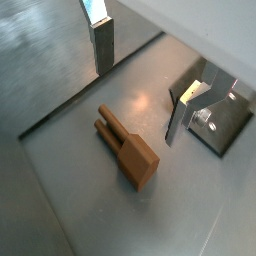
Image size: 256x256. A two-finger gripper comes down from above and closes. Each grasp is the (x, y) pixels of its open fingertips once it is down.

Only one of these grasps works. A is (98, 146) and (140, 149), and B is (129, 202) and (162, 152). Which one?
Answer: B

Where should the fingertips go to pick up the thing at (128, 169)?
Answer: [[105, 170], [145, 133]]

